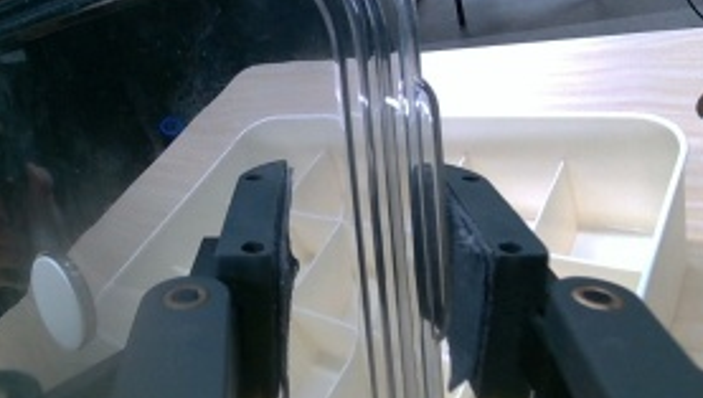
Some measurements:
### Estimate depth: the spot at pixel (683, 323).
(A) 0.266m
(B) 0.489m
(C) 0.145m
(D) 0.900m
(A)

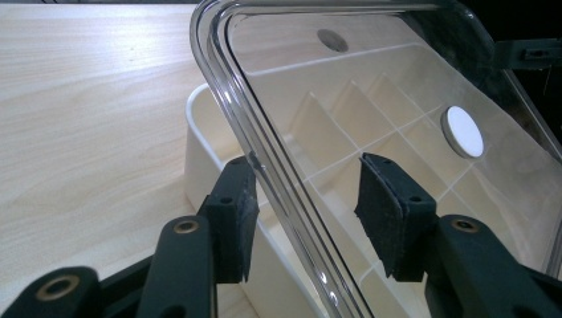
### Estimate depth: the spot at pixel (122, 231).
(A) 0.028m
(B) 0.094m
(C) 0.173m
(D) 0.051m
(C)

